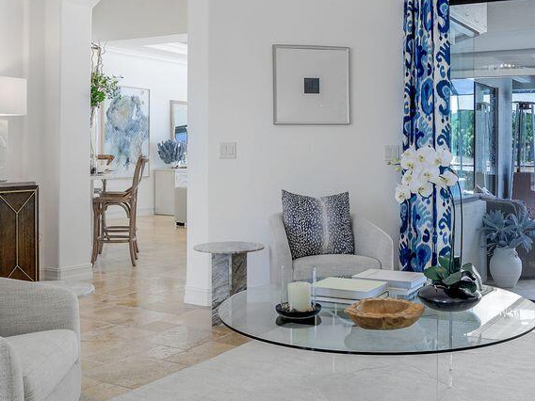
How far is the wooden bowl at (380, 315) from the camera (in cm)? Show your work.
Opposite edges: (344, 312), (423, 312)
Actual span ≈ 31.8 cm
Span in pixels = 423 − 344 = 79 px
Focal length ≈ 710 px
Distance from the camera = focal length × actual span ÷ span in pixels = 710 × 31.8 ÷ 79 = 285.8 cm
